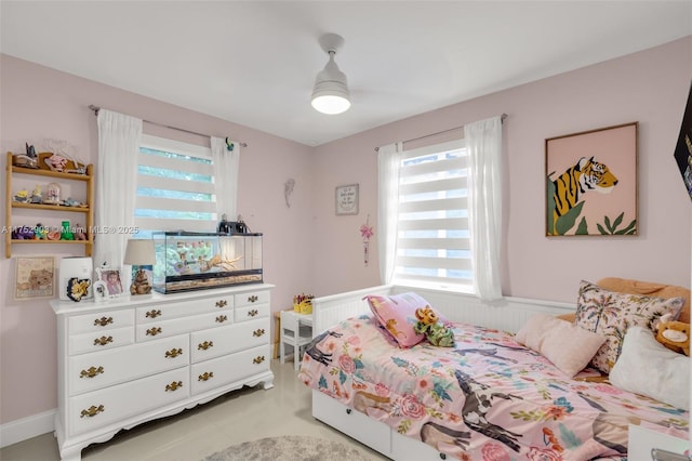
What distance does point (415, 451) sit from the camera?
192cm

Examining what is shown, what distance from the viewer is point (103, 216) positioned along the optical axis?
2547 millimetres

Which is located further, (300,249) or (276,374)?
(300,249)

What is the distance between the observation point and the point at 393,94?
2832mm

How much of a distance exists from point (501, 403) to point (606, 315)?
92cm

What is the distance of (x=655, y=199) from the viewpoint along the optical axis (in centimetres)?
210

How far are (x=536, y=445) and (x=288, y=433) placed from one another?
157cm

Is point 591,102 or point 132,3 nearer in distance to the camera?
point 132,3

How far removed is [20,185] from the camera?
2275 millimetres

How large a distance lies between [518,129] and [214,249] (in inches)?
107

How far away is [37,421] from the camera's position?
2.31 metres

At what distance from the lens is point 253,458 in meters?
2.04

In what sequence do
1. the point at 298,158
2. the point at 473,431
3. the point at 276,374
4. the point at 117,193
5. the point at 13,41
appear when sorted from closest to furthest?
the point at 473,431 → the point at 13,41 → the point at 117,193 → the point at 276,374 → the point at 298,158

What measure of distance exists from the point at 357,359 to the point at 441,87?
7.12 feet

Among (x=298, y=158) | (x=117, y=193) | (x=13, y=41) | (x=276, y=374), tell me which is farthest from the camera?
(x=298, y=158)

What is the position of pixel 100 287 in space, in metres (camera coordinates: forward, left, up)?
(2.33, 1.72, -0.40)

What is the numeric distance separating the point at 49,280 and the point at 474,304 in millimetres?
3253

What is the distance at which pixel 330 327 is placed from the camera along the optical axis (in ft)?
9.17

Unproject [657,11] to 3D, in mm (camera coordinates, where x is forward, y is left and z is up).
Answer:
(1805, -1684, 1182)

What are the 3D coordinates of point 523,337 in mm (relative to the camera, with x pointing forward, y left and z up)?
(2309, -1228, -736)

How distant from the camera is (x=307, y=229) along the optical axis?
4.23 m

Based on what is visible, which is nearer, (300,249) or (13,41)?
(13,41)

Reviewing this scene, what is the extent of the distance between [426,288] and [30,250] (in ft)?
10.1
